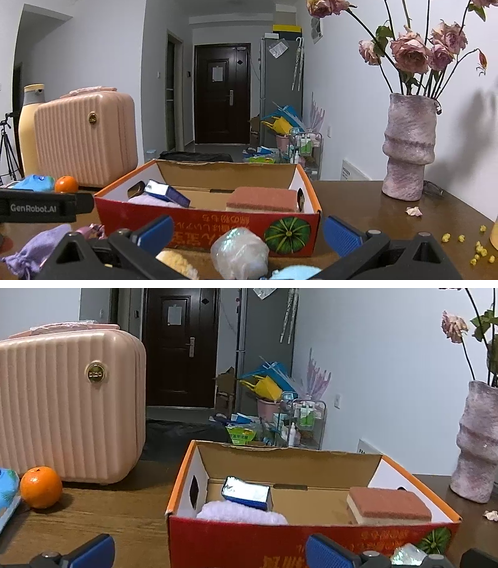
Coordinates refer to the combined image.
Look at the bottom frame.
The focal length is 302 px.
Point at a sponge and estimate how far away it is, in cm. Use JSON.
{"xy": [388, 504], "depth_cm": 30.1}
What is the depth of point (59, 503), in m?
0.388
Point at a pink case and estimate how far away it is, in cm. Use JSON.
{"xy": [58, 407], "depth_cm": 38.5}
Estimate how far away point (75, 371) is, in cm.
36.9
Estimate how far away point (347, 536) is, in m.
0.251
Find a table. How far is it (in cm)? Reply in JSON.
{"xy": [116, 512], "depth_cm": 38.3}
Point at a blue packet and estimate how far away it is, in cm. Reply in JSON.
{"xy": [247, 496], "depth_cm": 33.0}
